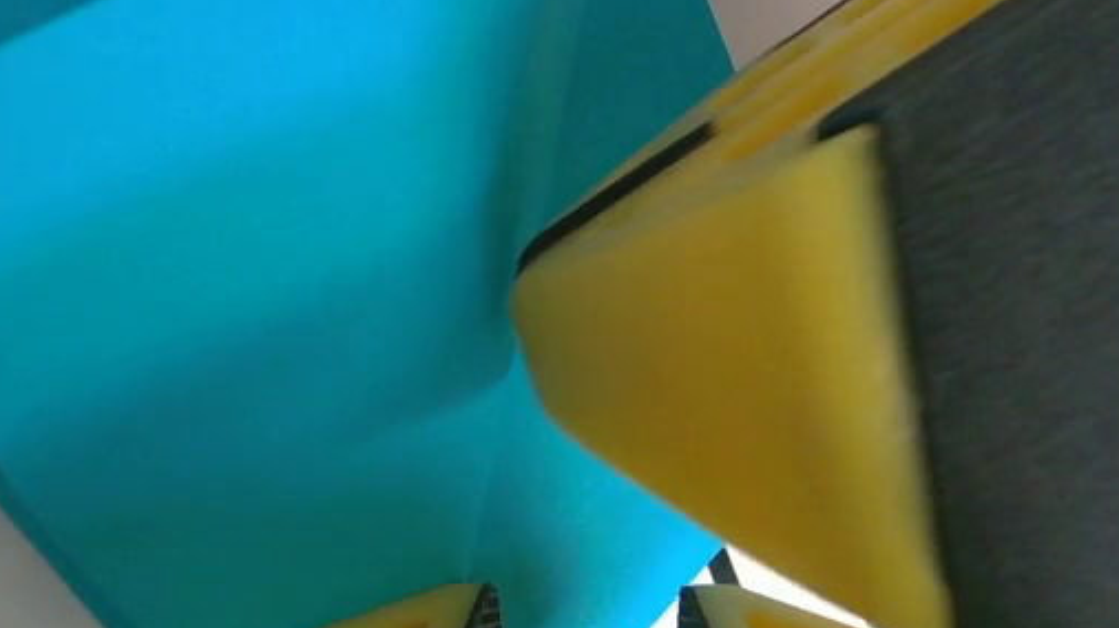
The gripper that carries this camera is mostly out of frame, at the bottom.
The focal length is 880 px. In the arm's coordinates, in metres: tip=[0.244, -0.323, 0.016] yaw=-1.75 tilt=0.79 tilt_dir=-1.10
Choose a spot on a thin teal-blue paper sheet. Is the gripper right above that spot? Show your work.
Thin teal-blue paper sheet: at (253, 56)
Where the gripper would land: (545, 604)
Gap right in the image ~ -0.032 m
Gap up in the image ~ 0.057 m
Image right, in the arm's axes = (cos(yaw), sin(yaw)) = (cos(-1.75), sin(-1.75)) = (-0.178, -0.984)
Image up, in the arm's axes = (-sin(yaw), cos(yaw)) = (0.984, -0.178)
Move = gap right * image right + gap up * image up = -0.032 * (-0.178, -0.984) + 0.057 * (0.984, -0.178) = (0.062, 0.021) m
Goal = tip + move = (0.244, -0.323) + (0.062, 0.021) = (0.306, -0.302) m
Distance to move = sqrt(0.062**2 + 0.021**2) = 0.065 m
Lined up (within 0.02 m)? 0.065 >= 0.02, so no
